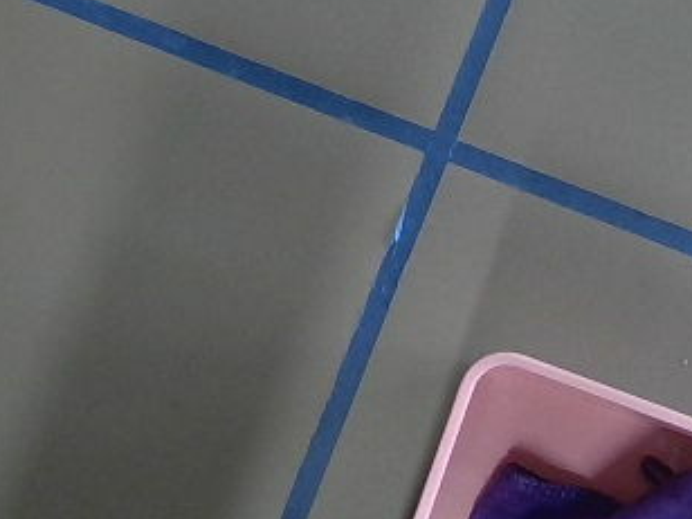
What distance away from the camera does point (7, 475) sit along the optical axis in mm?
440

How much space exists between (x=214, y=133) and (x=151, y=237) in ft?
0.165

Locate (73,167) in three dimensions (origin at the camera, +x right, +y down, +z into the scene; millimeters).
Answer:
(-113, -39, 441)

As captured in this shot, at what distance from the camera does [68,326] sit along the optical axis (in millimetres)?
439

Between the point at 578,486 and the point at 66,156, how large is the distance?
25.0 centimetres

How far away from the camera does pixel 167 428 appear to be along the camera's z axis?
0.436 m

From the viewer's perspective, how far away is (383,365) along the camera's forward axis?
432 mm

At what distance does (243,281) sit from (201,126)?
67mm

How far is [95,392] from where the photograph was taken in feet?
1.438

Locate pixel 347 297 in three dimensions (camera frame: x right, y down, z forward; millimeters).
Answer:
(1, 16, 433)

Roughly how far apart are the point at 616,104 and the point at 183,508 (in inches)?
9.64

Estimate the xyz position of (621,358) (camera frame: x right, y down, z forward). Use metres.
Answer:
(0.114, 0.041, 0.426)

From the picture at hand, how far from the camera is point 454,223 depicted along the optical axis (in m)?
0.432

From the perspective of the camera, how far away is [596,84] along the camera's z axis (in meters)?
0.430

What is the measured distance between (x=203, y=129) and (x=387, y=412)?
0.461 ft

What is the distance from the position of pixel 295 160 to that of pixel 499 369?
0.121 m

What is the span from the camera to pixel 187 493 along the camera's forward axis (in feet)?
1.428

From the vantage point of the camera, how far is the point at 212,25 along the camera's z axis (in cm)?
43.9
